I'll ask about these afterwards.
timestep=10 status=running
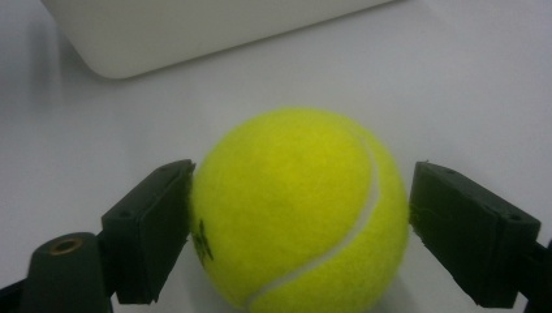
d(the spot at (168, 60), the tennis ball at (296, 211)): 0.153 m
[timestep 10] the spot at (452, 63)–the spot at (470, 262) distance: 0.168 m
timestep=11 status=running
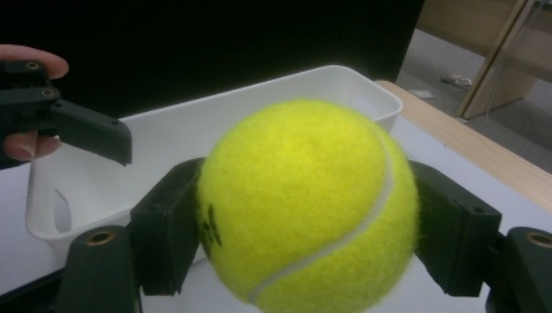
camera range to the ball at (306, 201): 0.064 m
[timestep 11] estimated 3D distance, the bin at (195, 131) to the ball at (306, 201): 0.210 m
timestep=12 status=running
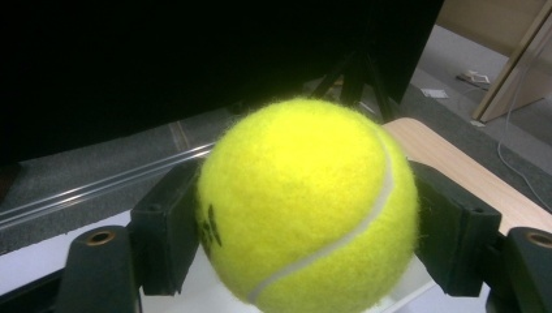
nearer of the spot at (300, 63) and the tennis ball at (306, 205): the tennis ball at (306, 205)
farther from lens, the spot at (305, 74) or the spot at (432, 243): the spot at (305, 74)
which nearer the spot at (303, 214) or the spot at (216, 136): the spot at (303, 214)
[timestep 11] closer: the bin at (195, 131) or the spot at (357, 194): the spot at (357, 194)
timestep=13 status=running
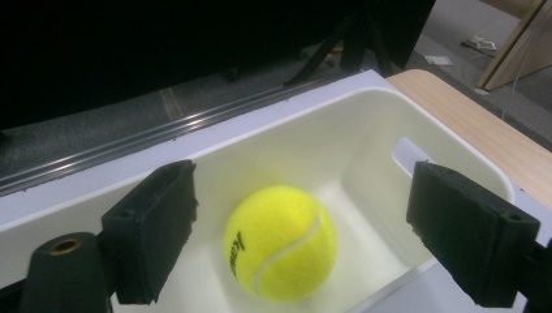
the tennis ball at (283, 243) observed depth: 0.150 m
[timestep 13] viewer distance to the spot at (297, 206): 0.160 m
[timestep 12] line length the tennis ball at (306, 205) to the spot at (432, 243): 0.042 m
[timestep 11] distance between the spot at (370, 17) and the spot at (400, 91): 0.961 m
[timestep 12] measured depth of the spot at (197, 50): 1.078 m
